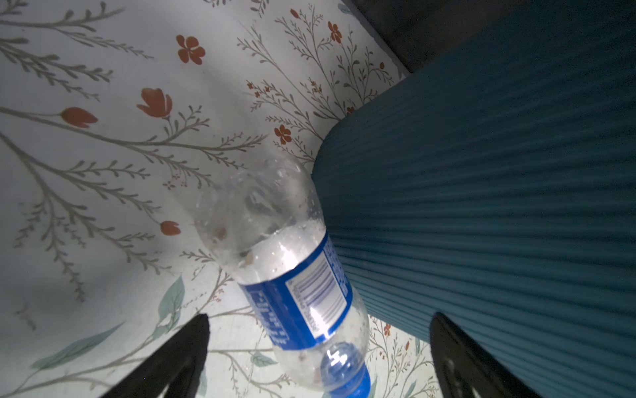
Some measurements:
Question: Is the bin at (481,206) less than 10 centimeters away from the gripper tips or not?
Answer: yes

